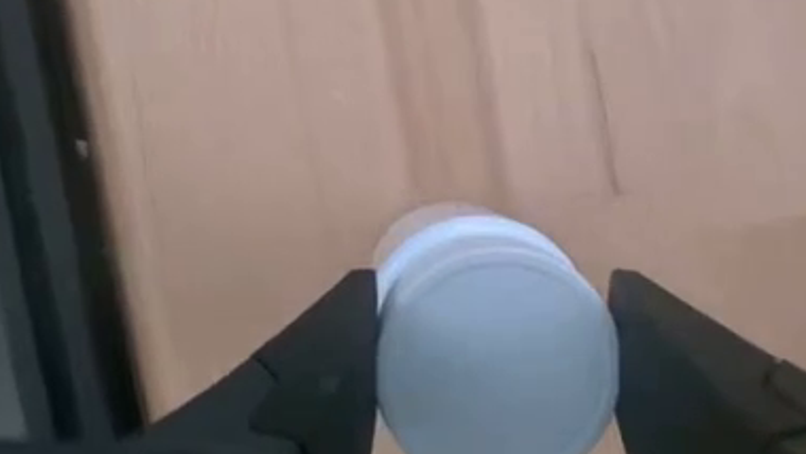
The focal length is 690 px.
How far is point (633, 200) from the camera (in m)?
0.171
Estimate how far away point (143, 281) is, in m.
0.164
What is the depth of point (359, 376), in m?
0.081
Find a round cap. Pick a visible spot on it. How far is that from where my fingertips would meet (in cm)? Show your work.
Where the fingertips would meet: at (483, 314), depth: about 10.9 cm
Round cap: at (495, 370), depth: about 9.3 cm
Forward = object depth - fingertip depth = 9.3 - 10.9 = -1.6 cm
Right of the fingertips: about 0.0 cm
Down from the fingertips: about 0.5 cm
Total distance = sqrt(forward^2 + right^2 + down^2) = sqrt((-1.6)^2 + 0.0^2 + 0.5^2) = 1.7 cm
